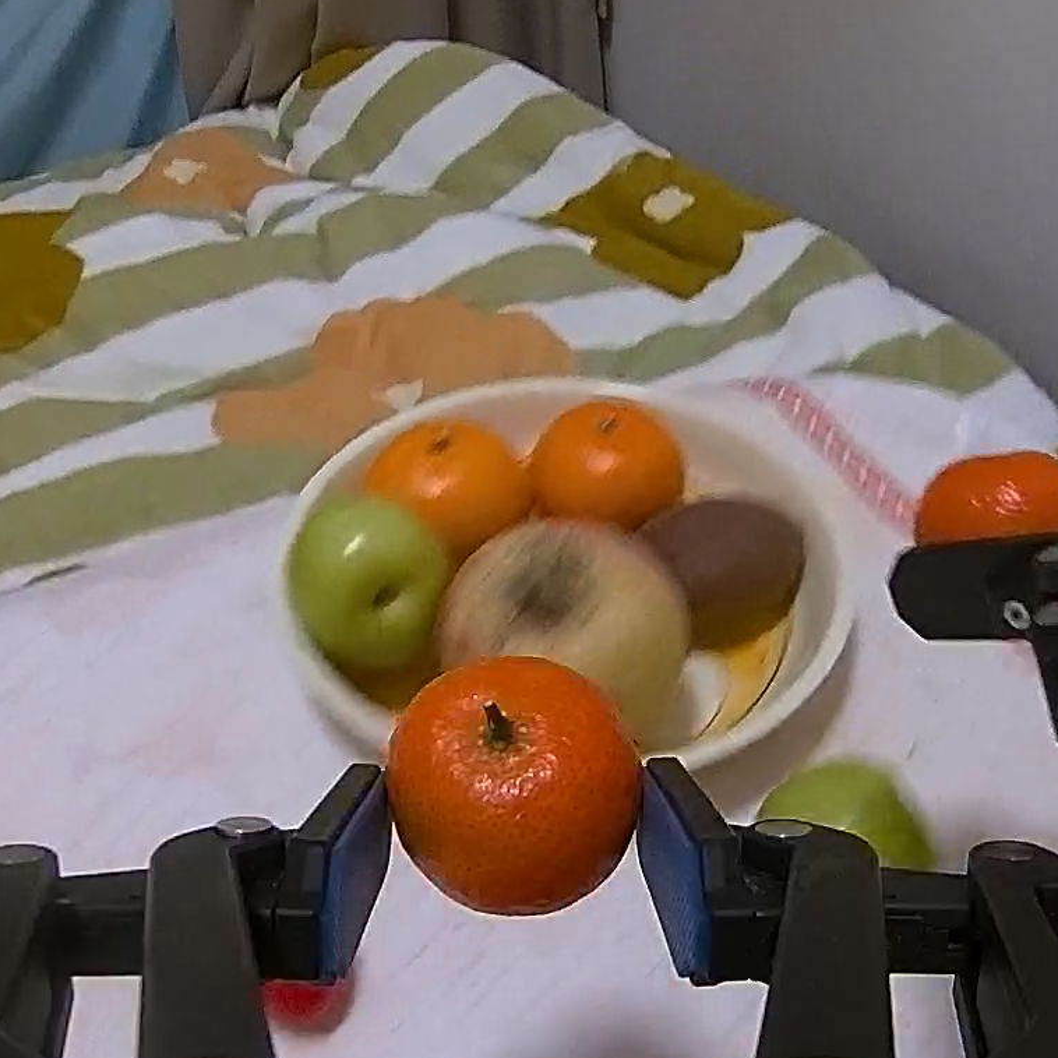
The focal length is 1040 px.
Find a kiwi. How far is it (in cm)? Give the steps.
Pixel: (730, 549)
Edge pixels: (701, 500), (768, 627)
Apparent size = √((768 − 701)² + (627 − 500)²) = 144 px
Actual size ≈ 5.0 cm
Distance = focal length × actual size ÷ apparent size = 1040 × 5.0 ÷ 144 = 36.1 cm
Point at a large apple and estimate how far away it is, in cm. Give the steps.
Pixel: (575, 593)
Edge pixels: (461, 568), (684, 660)
Apparent size = √((684 − 461)² + (660 − 568)²) = 241 px
Actual size ≈ 7.0 cm
Distance = focal length × actual size ÷ apparent size = 1040 × 7.0 ÷ 241 = 30.2 cm
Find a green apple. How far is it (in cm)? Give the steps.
Pixel: (366, 568)
Edge pixels: (337, 662), (390, 502)
Apparent size = √((390 − 337)² + (662 − 502)²) = 169 px
Actual size ≈ 5.2 cm
Distance = focal length × actual size ÷ apparent size = 1040 × 5.2 ÷ 169 = 32.0 cm
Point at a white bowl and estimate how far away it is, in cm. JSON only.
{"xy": [723, 455], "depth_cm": 40.6}
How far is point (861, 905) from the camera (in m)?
0.09
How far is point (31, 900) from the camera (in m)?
0.09
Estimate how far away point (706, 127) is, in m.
1.33
